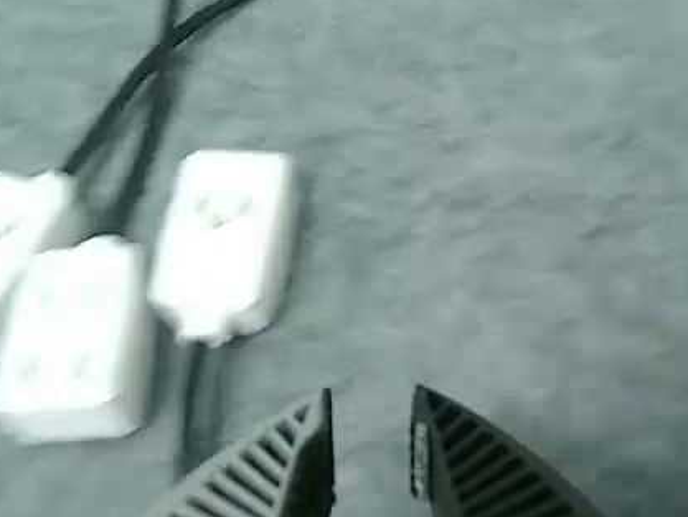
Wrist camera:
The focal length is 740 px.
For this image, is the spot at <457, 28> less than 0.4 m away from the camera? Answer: Yes
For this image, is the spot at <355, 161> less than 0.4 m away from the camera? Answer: Yes
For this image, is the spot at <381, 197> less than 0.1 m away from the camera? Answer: No
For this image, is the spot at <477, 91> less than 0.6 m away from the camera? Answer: Yes
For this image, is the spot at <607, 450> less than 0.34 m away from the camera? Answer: Yes
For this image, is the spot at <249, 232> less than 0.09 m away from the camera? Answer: No
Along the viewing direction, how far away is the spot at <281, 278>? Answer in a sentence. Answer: I'd estimate 0.198 m.
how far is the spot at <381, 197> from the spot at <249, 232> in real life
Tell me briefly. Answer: Estimated: 0.044 m.
